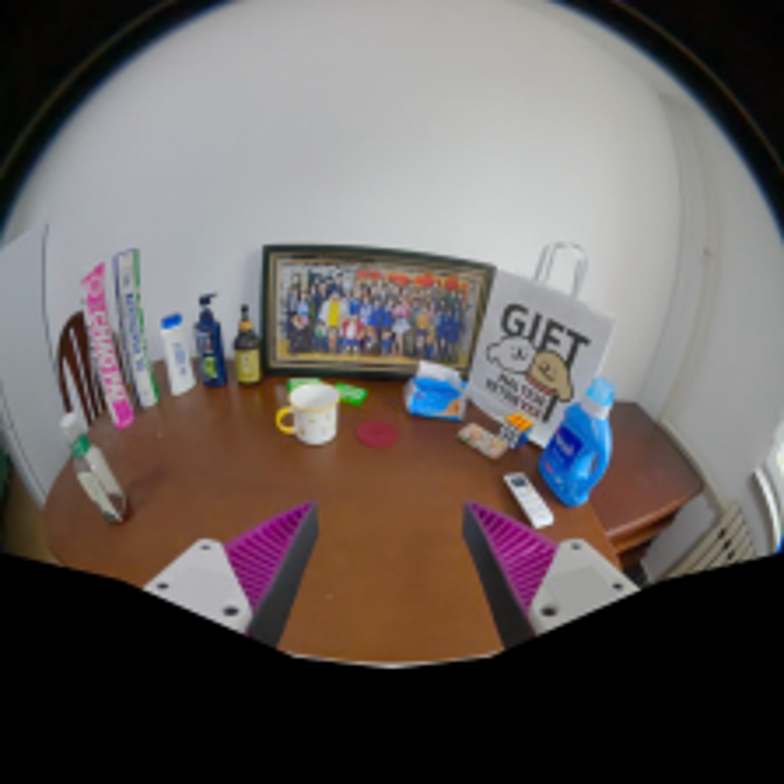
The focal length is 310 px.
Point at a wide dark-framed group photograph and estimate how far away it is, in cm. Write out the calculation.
Location: (323, 309)
Edge pixels: (374, 376), (378, 250)
Size in the image = sqrt((378 - 374)**2 + (376 - 250)**2) = 126 px
Actual size ~ 32.8 cm
Distance from the camera = focal length * actual size / size in the image = 310 * 32.8 / 126 = 80.7 cm
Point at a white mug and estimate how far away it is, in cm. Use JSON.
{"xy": [316, 411], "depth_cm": 53.0}
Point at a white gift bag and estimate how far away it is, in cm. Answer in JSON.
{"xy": [540, 348], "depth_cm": 59.7}
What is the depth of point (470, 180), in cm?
65.7
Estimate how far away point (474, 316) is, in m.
0.80
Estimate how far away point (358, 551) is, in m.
0.40
